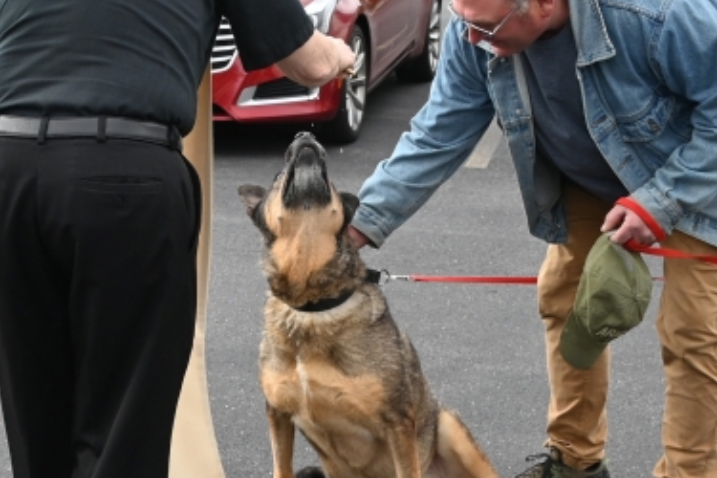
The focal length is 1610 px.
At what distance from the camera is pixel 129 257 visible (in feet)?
10.6

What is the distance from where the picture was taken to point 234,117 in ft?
32.7

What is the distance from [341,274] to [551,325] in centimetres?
94

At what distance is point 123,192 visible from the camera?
126 inches

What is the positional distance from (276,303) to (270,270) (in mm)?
143

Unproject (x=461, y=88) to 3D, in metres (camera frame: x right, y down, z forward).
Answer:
(0.28, -0.41, 4.49)

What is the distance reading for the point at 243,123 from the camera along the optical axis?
33.3 ft

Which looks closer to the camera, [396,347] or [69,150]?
[69,150]

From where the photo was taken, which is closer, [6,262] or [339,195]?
[6,262]

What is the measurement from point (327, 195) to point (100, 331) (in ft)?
2.98

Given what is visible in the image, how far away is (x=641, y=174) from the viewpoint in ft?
14.0

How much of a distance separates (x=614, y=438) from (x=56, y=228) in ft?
9.04

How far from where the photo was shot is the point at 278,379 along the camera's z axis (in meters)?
4.29

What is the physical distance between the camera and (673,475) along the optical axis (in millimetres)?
4411

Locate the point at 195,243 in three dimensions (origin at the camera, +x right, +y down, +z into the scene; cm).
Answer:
(-35, 1, 340)

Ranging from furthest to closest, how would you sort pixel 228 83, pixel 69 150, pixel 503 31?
pixel 228 83
pixel 503 31
pixel 69 150

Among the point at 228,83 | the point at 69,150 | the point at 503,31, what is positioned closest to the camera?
the point at 69,150

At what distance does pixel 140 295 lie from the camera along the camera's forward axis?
129 inches

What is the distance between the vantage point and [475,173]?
33.5 ft

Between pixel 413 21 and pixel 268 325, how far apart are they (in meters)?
8.80

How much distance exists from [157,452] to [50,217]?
0.60 m

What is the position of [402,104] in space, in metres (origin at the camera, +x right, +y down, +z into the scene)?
(0.34, -1.07, 12.87)

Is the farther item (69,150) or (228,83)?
(228,83)
